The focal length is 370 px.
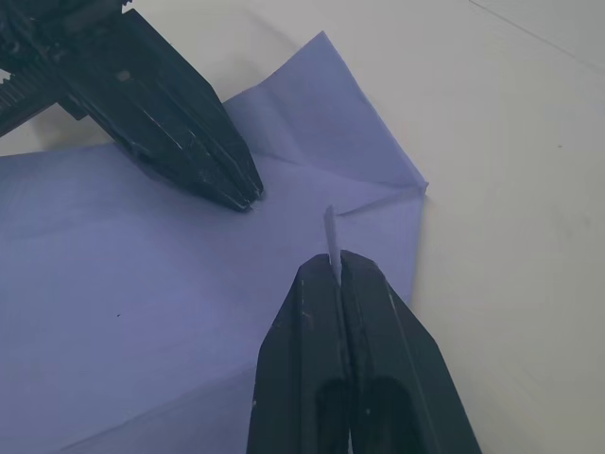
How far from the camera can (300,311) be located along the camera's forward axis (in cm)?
6.9

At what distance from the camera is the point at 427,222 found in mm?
143

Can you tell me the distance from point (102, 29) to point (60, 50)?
1.5 centimetres

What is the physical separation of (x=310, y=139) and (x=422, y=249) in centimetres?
6.1

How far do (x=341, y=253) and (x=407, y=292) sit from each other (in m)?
0.04

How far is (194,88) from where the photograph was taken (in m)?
0.13

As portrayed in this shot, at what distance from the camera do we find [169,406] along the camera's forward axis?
9.0 cm

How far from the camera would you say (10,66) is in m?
0.12

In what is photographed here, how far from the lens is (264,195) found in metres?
0.13

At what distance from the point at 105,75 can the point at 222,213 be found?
0.191 ft

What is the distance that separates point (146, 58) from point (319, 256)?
9.2 centimetres

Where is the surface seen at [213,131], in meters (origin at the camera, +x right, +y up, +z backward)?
(-0.030, 0.031, -0.123)

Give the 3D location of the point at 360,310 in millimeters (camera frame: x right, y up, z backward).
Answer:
(11, -16, -67)

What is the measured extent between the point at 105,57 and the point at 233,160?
5.3 cm

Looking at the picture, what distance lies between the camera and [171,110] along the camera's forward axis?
0.396 feet

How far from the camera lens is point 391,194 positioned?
13.3 centimetres

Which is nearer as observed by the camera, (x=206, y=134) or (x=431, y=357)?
(x=431, y=357)

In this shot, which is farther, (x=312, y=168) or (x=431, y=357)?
(x=312, y=168)

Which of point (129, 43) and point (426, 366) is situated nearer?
point (426, 366)

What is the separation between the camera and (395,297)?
7.2 centimetres

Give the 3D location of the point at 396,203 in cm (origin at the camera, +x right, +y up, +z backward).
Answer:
(3.3, 0.7, -13.1)
